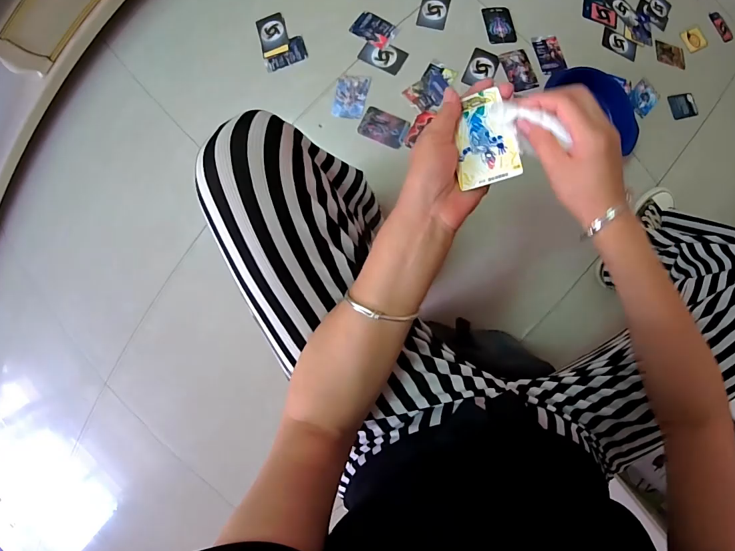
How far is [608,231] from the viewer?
28.0cm

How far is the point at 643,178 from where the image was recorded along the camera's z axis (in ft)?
2.24

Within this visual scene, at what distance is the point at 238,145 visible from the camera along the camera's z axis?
12.04 inches

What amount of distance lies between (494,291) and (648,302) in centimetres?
44.4

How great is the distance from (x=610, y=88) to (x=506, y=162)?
0.55m

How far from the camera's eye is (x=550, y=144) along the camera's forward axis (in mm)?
286

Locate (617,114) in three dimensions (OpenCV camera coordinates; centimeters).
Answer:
(46.1, -30.8, 62.3)

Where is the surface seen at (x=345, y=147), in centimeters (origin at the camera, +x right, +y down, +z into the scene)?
(-4.3, -23.1, 72.4)

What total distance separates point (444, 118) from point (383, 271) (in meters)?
0.14

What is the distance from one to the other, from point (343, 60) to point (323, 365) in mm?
602

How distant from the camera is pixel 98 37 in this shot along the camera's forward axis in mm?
723

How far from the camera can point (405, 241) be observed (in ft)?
1.07

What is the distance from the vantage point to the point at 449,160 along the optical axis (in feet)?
1.06

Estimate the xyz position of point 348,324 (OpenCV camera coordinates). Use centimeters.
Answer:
(-1.6, 4.0, 33.7)

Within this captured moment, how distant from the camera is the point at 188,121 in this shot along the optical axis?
72.7 centimetres

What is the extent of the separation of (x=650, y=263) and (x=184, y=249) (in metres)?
0.78

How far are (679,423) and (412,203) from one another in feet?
0.98

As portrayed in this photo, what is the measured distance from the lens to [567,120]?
0.26 metres
